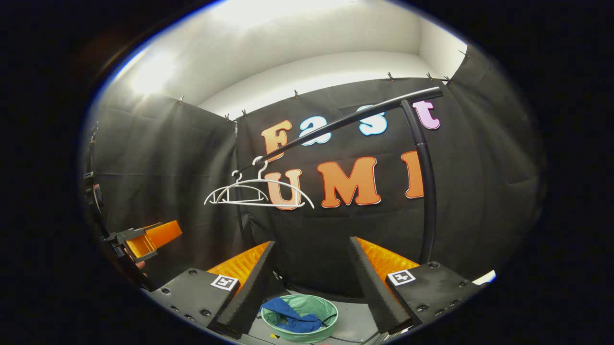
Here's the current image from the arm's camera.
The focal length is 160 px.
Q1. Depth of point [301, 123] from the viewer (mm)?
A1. 1143 mm

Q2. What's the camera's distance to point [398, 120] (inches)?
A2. 34 in

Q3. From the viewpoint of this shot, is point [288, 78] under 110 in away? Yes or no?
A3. Yes

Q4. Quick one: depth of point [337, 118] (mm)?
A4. 1038 mm

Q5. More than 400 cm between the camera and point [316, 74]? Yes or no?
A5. No

